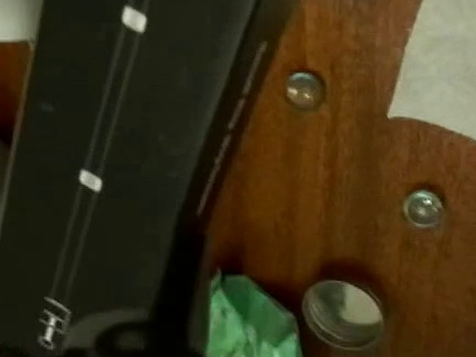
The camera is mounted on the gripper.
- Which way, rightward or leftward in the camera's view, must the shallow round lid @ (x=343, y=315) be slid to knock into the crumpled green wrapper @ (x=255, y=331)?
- leftward
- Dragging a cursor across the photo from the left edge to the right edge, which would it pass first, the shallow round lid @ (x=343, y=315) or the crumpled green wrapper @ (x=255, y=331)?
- the crumpled green wrapper
